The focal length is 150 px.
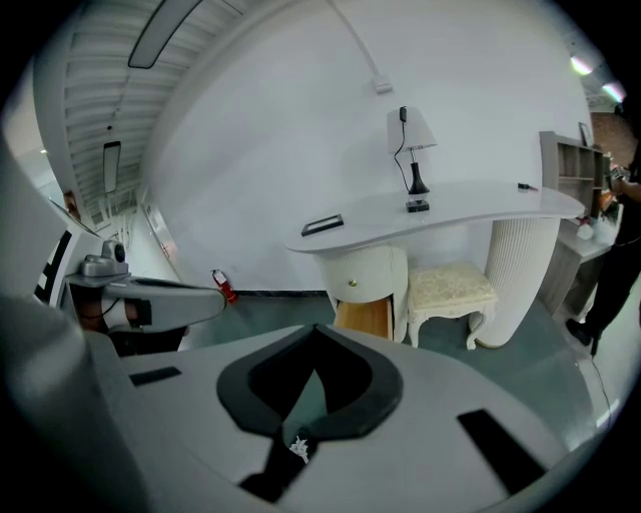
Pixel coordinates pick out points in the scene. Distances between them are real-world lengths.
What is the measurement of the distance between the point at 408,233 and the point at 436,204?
0.710 ft

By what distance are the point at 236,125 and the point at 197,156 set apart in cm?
56.8

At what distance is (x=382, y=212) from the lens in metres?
0.50

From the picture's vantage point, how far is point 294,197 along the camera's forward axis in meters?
0.98

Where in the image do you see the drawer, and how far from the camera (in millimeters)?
(367, 276), 480 millimeters

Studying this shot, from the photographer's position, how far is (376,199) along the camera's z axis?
70.9 centimetres

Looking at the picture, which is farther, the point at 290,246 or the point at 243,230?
the point at 243,230

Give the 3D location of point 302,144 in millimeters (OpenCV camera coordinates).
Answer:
(-96, -653, 795)

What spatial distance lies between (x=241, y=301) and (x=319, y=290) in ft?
3.59

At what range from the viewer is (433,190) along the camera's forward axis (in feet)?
1.88

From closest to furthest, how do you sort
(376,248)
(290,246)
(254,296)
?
1. (376,248)
2. (290,246)
3. (254,296)

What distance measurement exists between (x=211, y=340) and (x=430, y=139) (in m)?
2.22

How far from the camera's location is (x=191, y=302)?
0.329 ft

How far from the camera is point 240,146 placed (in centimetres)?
89.6

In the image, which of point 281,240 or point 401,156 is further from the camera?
point 281,240

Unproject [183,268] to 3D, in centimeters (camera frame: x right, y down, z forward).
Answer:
(-245.3, 26.6, 220.9)

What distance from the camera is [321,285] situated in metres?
1.30

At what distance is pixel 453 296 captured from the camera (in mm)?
456
